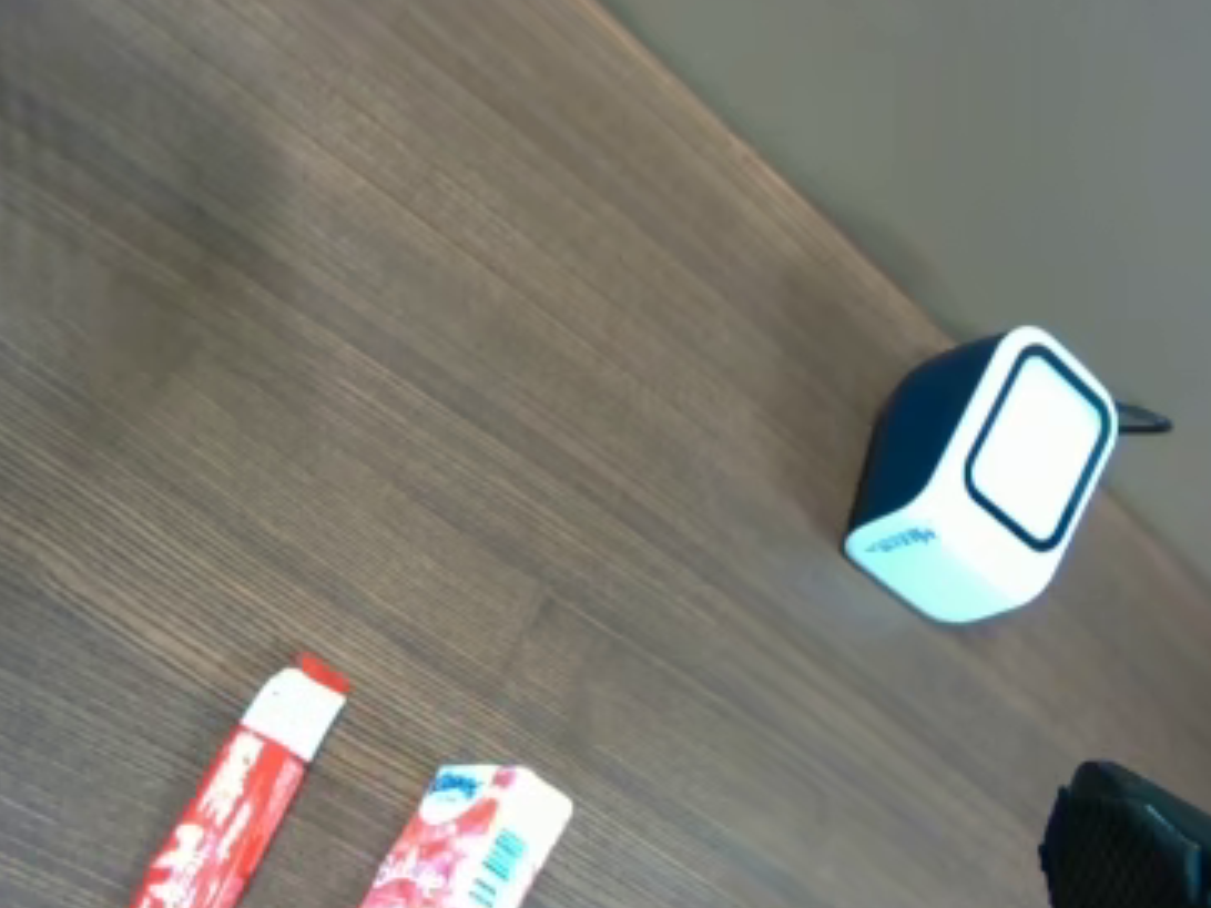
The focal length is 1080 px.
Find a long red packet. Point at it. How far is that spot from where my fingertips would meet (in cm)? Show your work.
Where the fingertips would meet: pixel (507, 823), depth ≈ 9.5 cm
Long red packet: pixel (217, 843), depth ≈ 33.2 cm
Ahead = object depth - fingertip depth = 33.2 - 9.5 = 23.7 cm
Right of the fingertips ≈ -9.2 cm
Down from the fingertips ≈ 9.0 cm
Distance = √(ahead² + right² + down²) = √(23.7² + (-9.2)² + 9.0²) = 27.0 cm
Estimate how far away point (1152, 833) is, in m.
0.080
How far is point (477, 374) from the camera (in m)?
0.440
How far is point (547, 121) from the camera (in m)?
0.497
